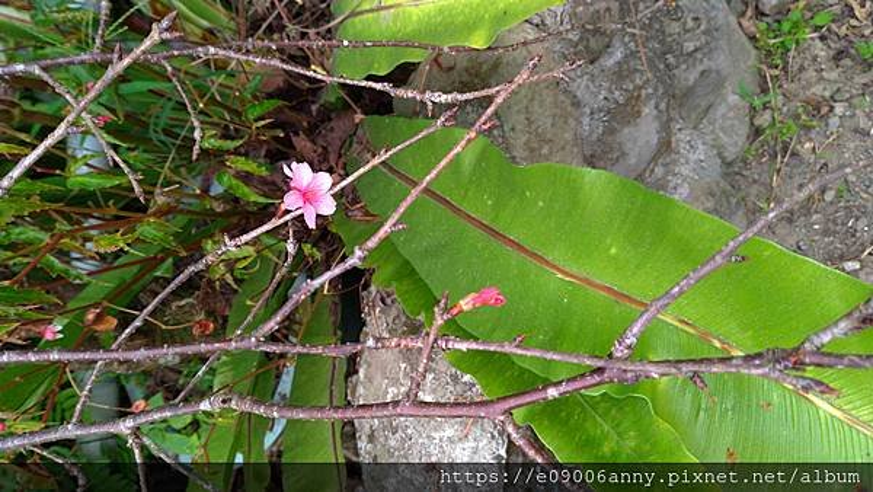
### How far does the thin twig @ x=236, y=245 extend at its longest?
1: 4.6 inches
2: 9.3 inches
2

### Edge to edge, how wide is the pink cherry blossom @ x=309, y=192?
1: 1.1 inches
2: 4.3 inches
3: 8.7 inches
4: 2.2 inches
1

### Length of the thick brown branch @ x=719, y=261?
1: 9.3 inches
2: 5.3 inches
2

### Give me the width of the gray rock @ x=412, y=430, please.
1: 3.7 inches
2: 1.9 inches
1

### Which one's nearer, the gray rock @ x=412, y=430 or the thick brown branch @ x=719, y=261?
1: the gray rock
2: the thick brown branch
2

